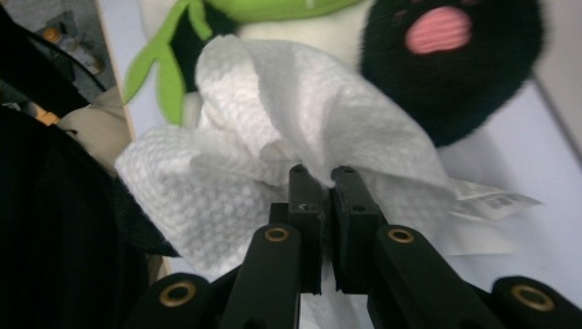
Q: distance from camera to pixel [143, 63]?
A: 25.1cm.
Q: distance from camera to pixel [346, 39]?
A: 22.7cm.
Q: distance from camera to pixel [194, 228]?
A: 9.5cm.
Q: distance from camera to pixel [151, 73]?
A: 24.8cm.
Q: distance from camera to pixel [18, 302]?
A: 23.5cm.
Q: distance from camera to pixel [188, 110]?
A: 22.8cm.
